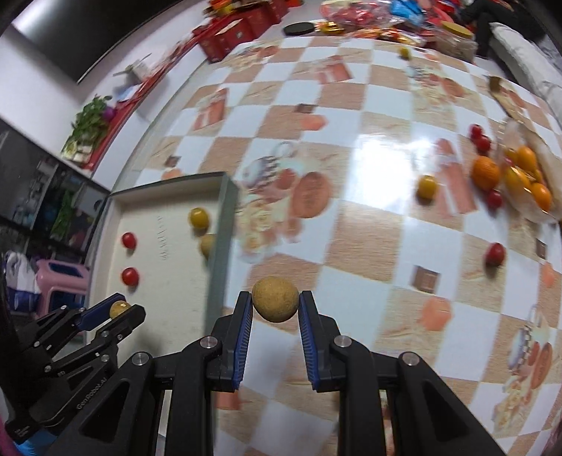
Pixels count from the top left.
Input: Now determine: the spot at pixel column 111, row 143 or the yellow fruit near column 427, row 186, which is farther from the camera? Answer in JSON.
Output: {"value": "spot at pixel column 111, row 143"}
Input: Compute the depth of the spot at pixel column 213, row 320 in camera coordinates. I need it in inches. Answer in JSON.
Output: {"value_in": 7.4}
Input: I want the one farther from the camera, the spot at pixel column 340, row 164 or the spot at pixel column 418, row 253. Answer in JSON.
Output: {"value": "spot at pixel column 340, row 164"}
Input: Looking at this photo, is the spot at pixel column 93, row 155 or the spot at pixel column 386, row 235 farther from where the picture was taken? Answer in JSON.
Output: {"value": "spot at pixel column 93, row 155"}
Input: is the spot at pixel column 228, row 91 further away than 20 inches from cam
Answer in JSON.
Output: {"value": false}
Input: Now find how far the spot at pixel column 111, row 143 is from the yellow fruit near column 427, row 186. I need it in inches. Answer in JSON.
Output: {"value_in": 63.7}
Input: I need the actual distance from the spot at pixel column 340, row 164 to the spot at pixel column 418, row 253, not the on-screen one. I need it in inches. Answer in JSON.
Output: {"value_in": 4.7}
